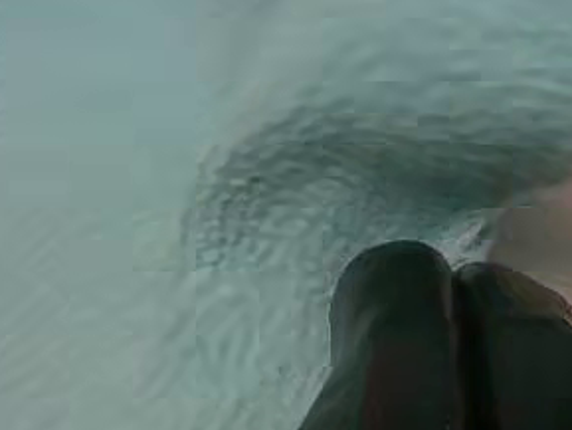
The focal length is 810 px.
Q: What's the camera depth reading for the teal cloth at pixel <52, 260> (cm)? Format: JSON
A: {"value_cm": 11.1}
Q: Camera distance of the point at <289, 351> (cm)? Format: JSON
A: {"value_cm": 10.4}
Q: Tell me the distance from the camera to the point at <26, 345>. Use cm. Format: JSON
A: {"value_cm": 10.7}
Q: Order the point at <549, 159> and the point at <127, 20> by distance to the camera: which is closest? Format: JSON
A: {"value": "point at <549, 159>"}
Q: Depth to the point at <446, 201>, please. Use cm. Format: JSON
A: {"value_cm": 10.1}
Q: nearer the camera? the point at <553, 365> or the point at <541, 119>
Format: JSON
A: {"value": "point at <553, 365>"}
